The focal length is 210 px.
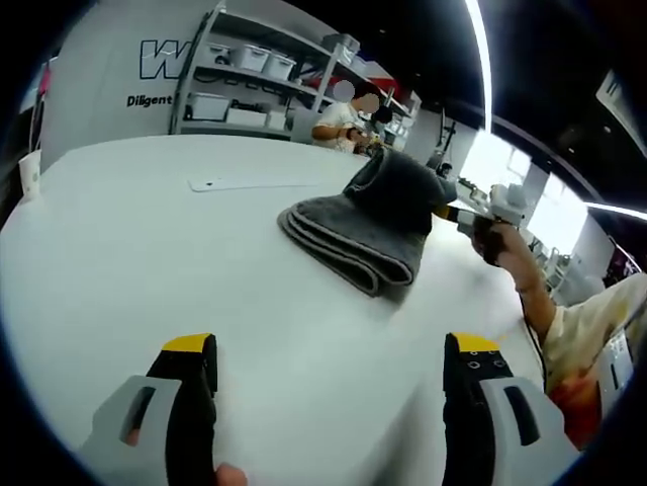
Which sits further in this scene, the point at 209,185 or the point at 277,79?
the point at 277,79

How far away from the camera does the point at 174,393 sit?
0.05 meters

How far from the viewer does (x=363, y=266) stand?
0.677ft

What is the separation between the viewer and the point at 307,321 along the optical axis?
159 mm

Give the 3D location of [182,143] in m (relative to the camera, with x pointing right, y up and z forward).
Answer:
(-0.464, 0.317, 0.514)

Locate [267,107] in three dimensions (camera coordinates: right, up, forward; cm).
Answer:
(-75.6, 168.1, 222.1)

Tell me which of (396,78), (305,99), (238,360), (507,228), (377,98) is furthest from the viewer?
(396,78)

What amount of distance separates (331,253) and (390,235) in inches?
3.68

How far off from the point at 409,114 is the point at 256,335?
5186mm

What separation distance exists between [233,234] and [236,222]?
0.03 m

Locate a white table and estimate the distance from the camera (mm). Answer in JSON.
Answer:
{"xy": [152, 273], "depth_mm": 135}

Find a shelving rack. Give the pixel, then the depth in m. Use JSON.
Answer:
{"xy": [253, 86], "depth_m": 2.031}

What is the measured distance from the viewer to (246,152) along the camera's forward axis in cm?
57.3

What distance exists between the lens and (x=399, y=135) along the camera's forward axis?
4.21m

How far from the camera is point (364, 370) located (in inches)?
5.30

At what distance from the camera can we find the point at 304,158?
0.72m

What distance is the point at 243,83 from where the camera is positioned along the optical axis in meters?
1.91

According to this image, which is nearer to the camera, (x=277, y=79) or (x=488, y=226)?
(x=488, y=226)

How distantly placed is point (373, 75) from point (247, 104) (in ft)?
9.36
